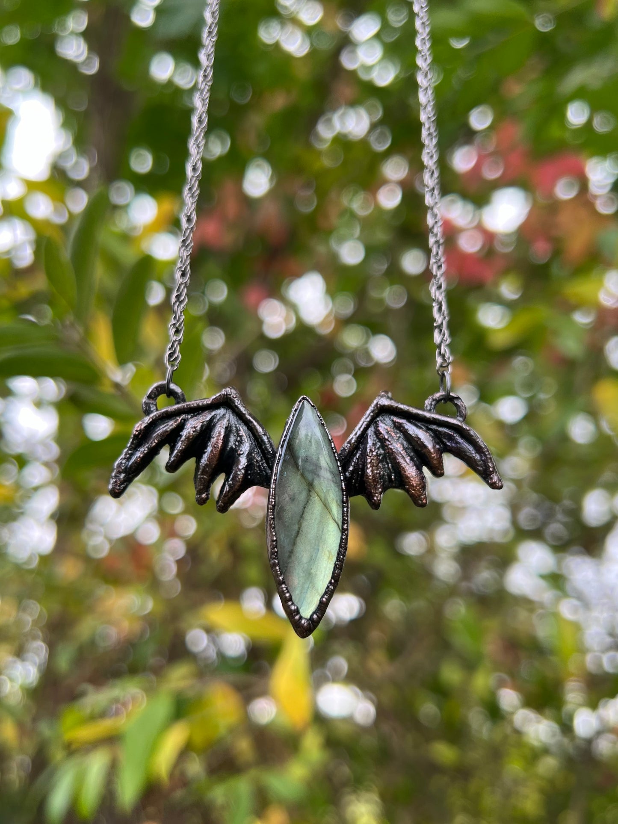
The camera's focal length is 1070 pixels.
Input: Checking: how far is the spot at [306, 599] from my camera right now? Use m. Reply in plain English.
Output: The spot at [306, 599] has a depth from the camera of 0.161 meters.
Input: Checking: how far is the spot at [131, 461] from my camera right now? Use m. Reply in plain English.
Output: The spot at [131, 461] has a depth from the camera of 0.164 meters.
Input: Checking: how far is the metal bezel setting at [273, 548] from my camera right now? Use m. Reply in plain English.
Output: The metal bezel setting at [273, 548] has a depth from the camera of 0.161 meters.
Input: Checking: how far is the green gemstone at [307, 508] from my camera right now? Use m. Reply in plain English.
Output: The green gemstone at [307, 508] has a depth from the camera of 0.167 meters.
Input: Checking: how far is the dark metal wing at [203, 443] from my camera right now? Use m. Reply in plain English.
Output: The dark metal wing at [203, 443] has a depth from the camera of 0.168 meters.
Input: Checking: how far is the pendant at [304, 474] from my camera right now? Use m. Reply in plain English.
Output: The pendant at [304, 474] has a depth from the camera of 0.168 meters.
